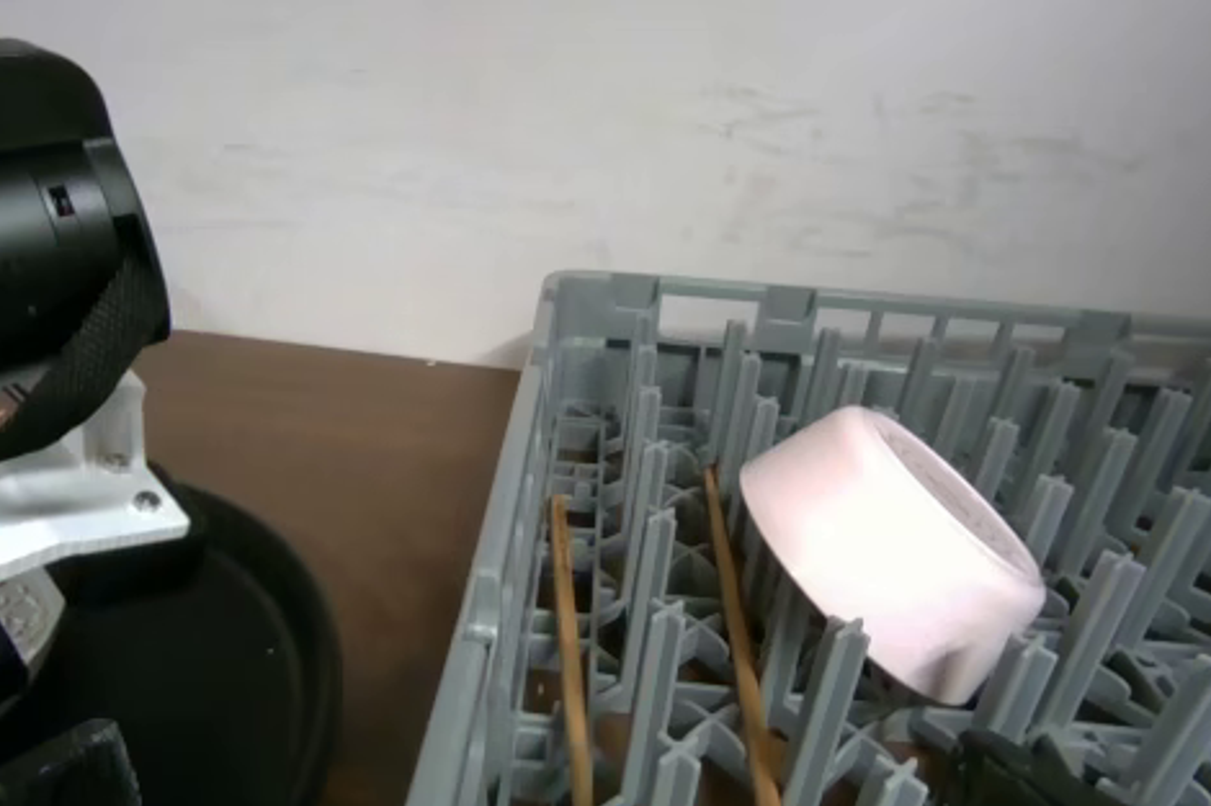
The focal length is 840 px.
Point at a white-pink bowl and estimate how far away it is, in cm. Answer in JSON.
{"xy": [897, 549], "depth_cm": 27.7}
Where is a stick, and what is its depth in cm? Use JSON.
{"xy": [575, 719], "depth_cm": 29.9}
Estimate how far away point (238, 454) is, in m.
0.52
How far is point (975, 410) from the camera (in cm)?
51.1
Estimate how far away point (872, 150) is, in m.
0.53
